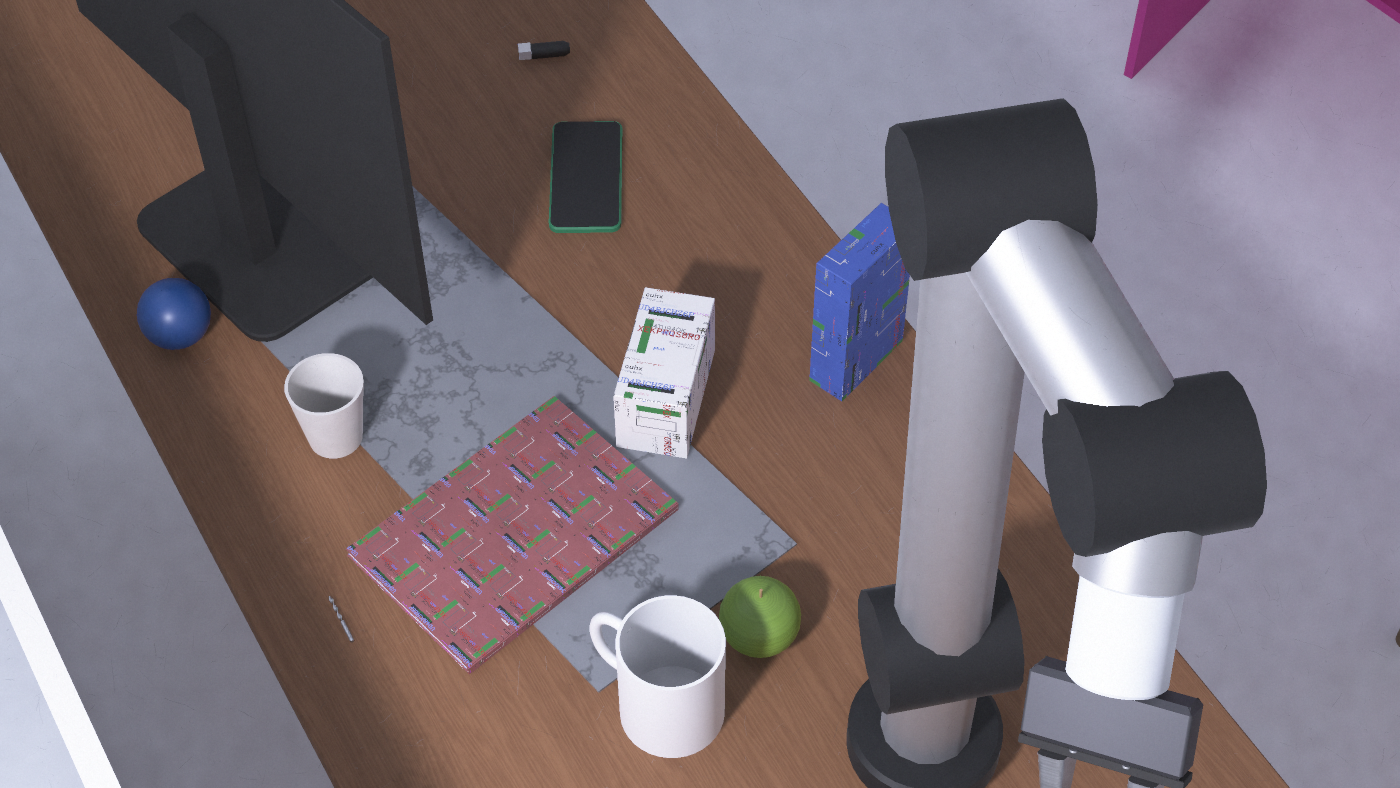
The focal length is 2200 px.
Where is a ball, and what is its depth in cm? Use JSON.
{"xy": [173, 313], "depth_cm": 199.7}
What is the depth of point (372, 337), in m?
2.051
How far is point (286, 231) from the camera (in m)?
2.118
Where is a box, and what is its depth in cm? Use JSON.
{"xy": [858, 305], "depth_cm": 191.3}
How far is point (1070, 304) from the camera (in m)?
1.271
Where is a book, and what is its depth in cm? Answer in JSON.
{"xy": [511, 533], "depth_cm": 190.4}
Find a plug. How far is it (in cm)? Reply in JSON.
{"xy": [543, 50], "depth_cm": 226.8}
